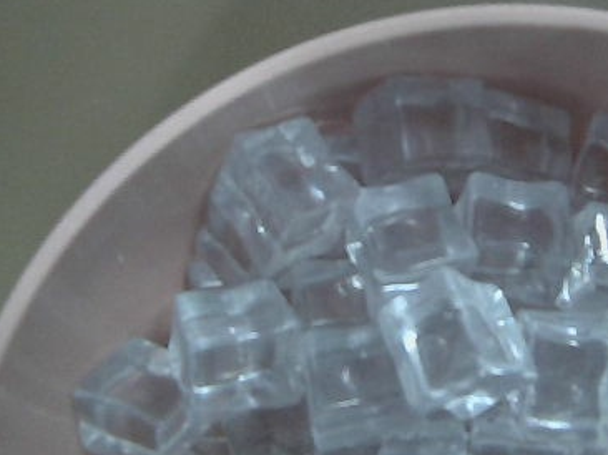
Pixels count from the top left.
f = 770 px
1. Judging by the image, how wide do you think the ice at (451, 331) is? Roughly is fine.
About 0.03 m
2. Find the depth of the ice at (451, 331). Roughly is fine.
About 0.16 m
